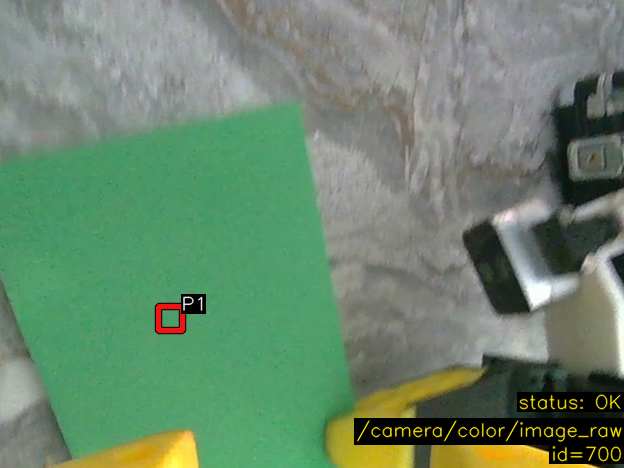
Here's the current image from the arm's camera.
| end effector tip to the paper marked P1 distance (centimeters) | 9.8 |
